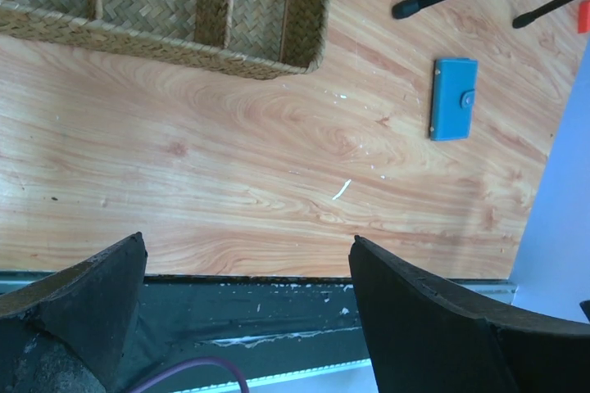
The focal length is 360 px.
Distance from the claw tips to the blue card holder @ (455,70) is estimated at 0.447 m.
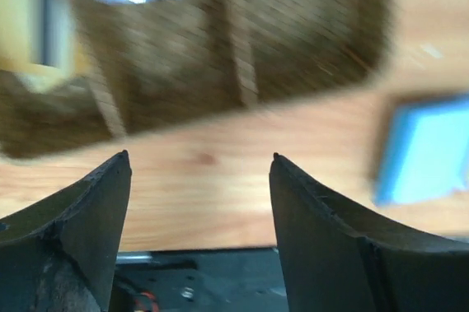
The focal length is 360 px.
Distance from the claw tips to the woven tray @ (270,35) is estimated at 0.143 m.
